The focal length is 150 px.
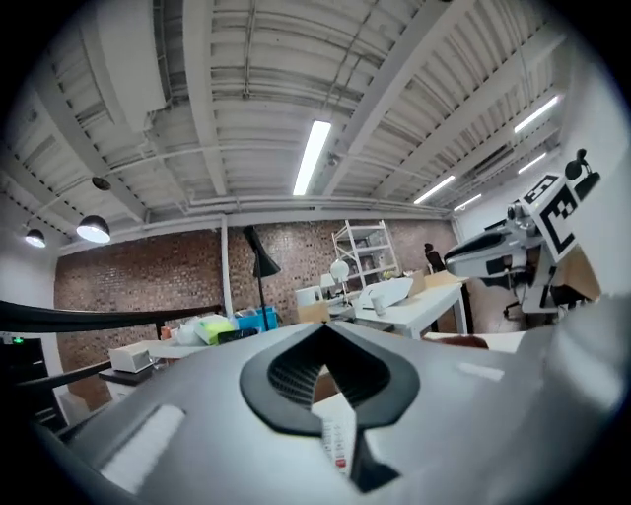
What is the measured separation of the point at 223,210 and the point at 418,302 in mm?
3138

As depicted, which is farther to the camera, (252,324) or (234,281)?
(234,281)

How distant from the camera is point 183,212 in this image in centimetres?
199.2

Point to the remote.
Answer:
(335, 434)

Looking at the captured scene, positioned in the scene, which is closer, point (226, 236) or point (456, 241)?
point (226, 236)

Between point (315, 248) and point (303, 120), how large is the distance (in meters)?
2.151

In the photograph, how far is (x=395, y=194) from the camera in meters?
3.824

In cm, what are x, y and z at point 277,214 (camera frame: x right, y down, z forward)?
(-83.2, -69.8, 290.3)

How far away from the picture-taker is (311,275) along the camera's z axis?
2.751 metres

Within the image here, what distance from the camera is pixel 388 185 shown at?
3114 millimetres

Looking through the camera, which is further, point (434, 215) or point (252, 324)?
point (434, 215)

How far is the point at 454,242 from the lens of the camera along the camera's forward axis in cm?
507.9

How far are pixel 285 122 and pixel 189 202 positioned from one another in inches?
76.26

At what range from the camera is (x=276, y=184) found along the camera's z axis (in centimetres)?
266.5

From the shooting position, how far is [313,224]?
3.110m

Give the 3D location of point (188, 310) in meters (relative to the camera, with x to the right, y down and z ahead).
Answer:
(-1.268, 0.597, 1.124)

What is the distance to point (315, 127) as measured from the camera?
1.200m

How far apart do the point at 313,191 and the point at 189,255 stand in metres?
2.681
